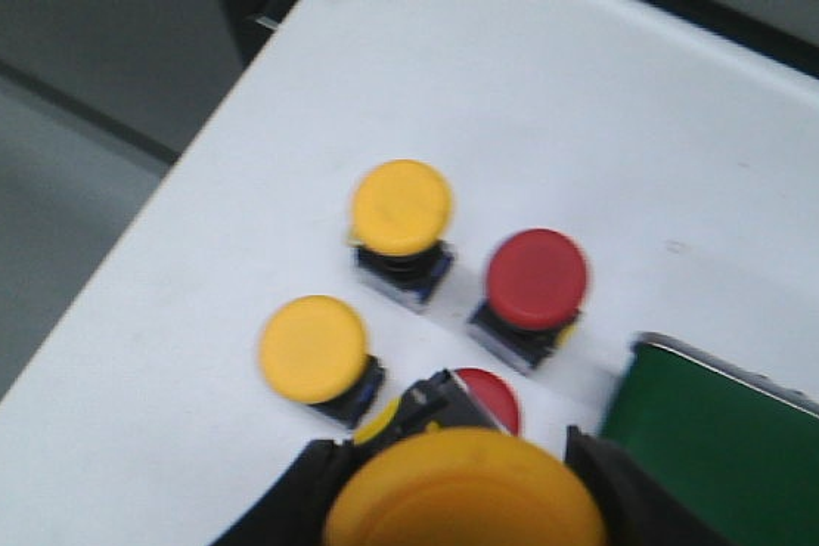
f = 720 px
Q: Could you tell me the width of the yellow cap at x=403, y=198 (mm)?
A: 36
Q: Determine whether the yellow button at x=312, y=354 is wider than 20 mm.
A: yes
